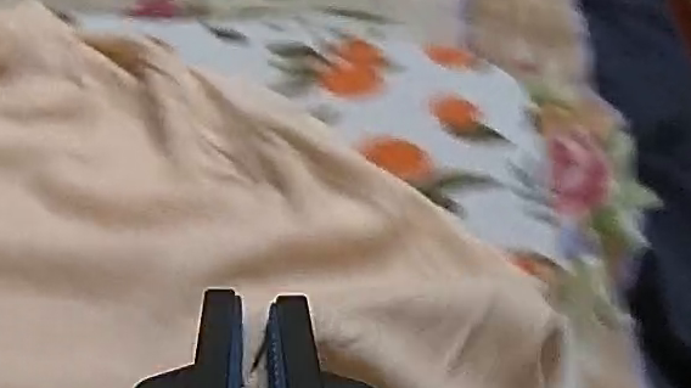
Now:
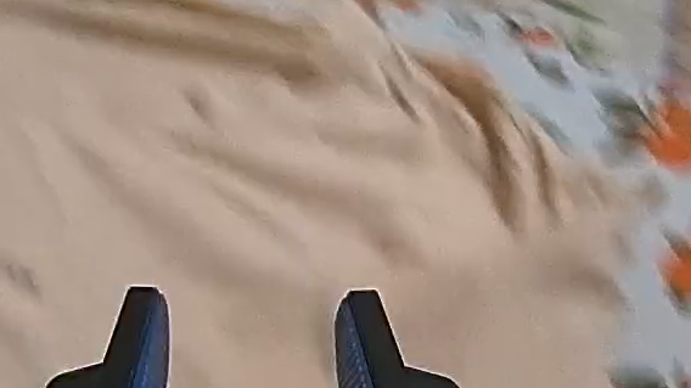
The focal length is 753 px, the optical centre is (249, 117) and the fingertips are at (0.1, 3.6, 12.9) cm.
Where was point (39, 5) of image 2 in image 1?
out of view
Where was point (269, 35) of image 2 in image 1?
out of view
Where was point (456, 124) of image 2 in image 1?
[116, 89]
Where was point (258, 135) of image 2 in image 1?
out of view
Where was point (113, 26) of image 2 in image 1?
out of view
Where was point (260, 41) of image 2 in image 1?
out of view
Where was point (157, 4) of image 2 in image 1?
out of view
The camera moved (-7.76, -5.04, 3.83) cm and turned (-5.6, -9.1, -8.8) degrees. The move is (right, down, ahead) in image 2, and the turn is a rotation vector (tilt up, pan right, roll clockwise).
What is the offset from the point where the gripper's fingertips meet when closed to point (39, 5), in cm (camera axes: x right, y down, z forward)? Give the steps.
Match in image 1: out of view, so can't triangulate
Estimated depth ≈ 33.1 cm
Right of the camera ≈ -9.6 cm
Down from the camera ≈ -5.1 cm
Offset = (right, down, depth) − fingertips = (-9.6, -5.1, 33.1) − (0.1, 3.6, 12.9) = (-9.7, -8.7, 20.2) cm
Between the fingers? no
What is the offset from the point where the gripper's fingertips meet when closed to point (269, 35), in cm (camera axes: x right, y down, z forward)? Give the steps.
Match in image 1: out of view, so can't triangulate
Estimated depth ≈ 31.1 cm
Right of the camera = (x − centre x) × depth / focal length = (269 − 249) × 31.1 / 753 = 0.8 cm
Down from the camera = (y − centre y) × depth / focal length = (35 − 117) × 31.1 / 753 = -3.4 cm
Offset = (right, down, depth) − fingertips = (0.8, -3.4, 31.1) − (0.1, 3.6, 12.9) = (0.7, -7.0, 18.2) cm
Between the fingers? no
